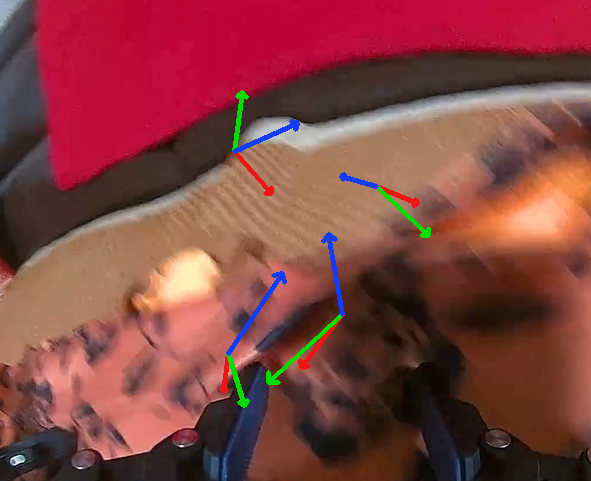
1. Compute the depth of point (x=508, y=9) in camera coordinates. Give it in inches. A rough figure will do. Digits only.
10
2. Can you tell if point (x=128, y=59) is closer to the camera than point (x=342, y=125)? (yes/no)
no
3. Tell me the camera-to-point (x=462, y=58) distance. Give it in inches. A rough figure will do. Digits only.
11
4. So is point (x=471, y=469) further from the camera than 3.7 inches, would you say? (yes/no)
no
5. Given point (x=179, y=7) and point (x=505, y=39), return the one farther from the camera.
point (x=179, y=7)
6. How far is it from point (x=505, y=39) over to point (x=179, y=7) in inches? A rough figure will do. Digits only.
14
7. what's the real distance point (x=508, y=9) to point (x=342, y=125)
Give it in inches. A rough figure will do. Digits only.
8
